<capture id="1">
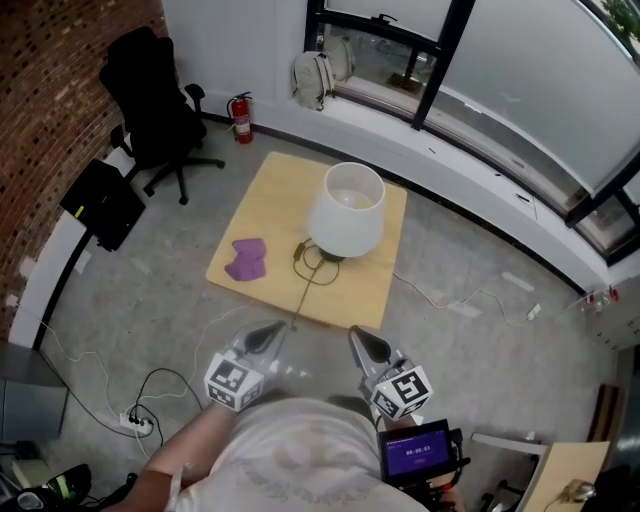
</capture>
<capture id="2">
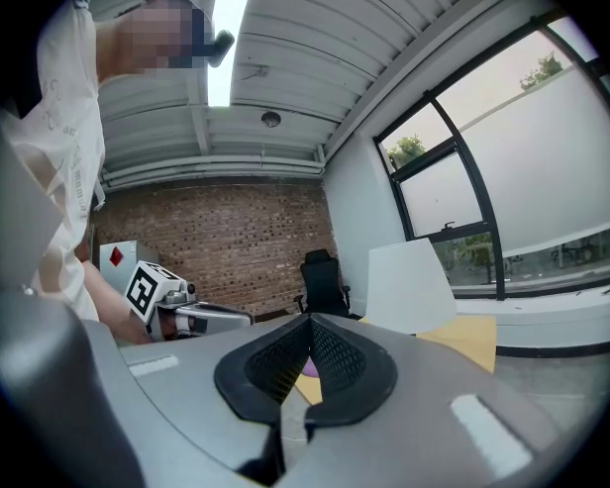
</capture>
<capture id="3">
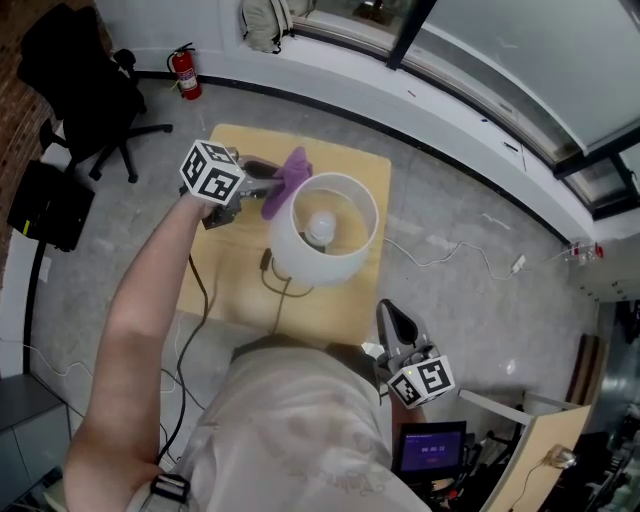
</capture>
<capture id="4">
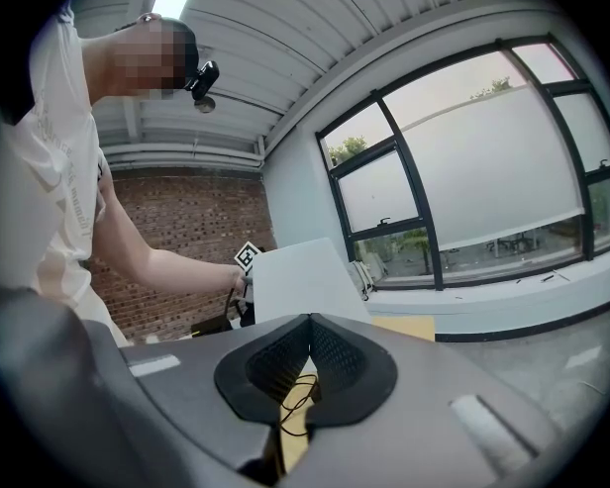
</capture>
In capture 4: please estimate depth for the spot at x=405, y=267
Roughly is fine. Its depth is about 1.4m.
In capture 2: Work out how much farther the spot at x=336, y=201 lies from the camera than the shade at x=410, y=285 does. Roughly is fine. The spot at x=336, y=201 is farther by 2.1m.
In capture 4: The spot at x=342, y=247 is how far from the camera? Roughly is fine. I'd estimate 1.7m.
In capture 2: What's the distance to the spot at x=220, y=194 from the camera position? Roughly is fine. 2.0m or so.
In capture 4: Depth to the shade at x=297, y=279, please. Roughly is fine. 0.2m or so.
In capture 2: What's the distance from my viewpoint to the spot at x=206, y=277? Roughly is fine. Somewhere near 1.7m.
